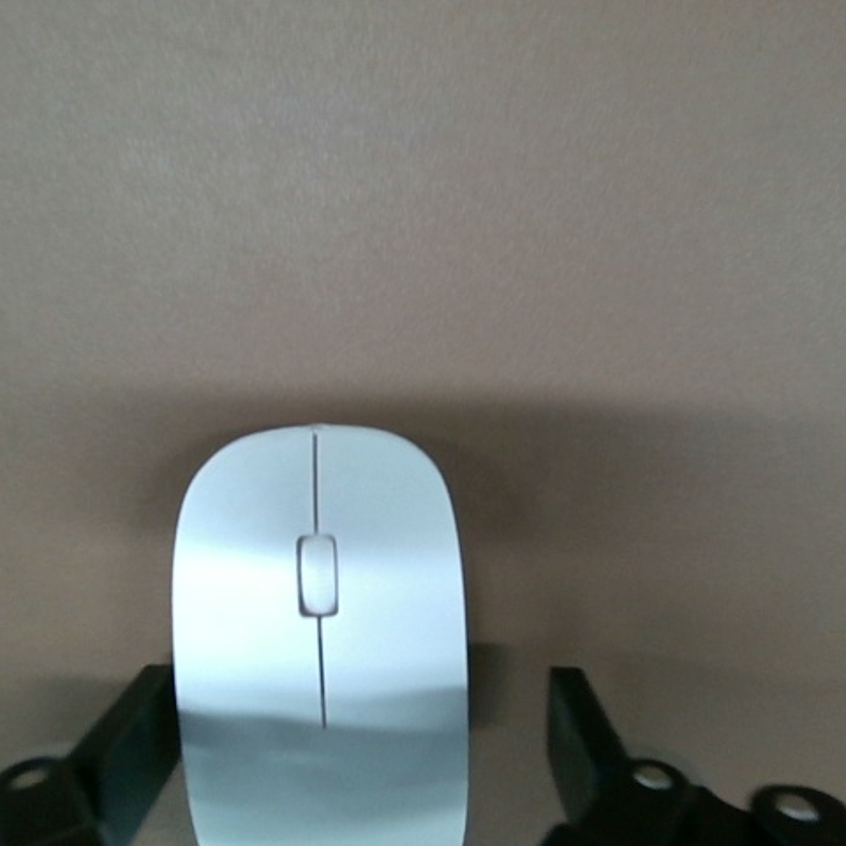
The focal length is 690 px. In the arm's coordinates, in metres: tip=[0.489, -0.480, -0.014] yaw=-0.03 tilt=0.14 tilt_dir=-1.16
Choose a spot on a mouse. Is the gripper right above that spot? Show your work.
Mouse: at (319, 645)
Spot straight below the gripper: (364, 688)
Offset right in the picture ≈ -0.009 m
Offset up in the picture ≈ 0.026 m
Picture right, in the arm's axes = (cos(yaw), sin(yaw)) = (cos(-0.03), sin(-0.03)) = (1.000, -0.030)
Picture up, in the arm's axes = (-sin(yaw), cos(yaw)) = (0.030, 1.000)
Move = offset right · picture right + offset up · picture up = -0.009 · (1.000, -0.030) + 0.026 · (0.030, 1.000) = (-0.008, 0.026) m
Target = tip + move = (0.489, -0.480) + (-0.008, 0.026) = (0.481, -0.454) m
Length of the move = √((-0.008)² + 0.026²) = 0.027 m
Lined up (within 0.02 m)? 0.027 ≥ 0.02, so no
